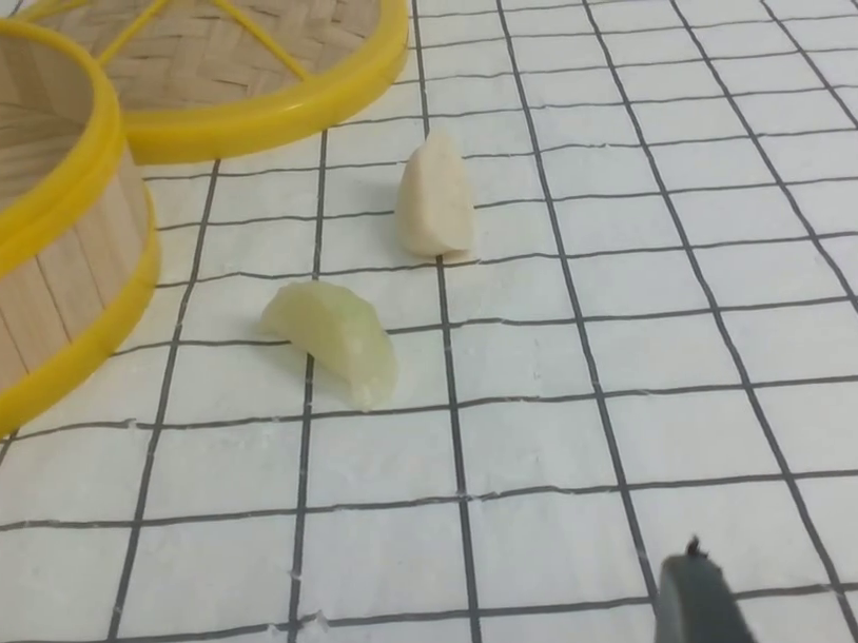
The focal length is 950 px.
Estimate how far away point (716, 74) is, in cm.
47.8
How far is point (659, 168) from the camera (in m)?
0.416
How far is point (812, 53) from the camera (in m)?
0.488
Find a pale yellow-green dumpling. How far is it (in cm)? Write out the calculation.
Pixel: (316, 314)
Opposite edges: (282, 286), (396, 384)
Span in pixels = √((396 - 282)² + (384 - 286)²) = 150 px
Physical span ≈ 5.2 cm
Depth = focal length · physical span / span in pixels = 950 · 5.2 / 150 = 32.9 cm
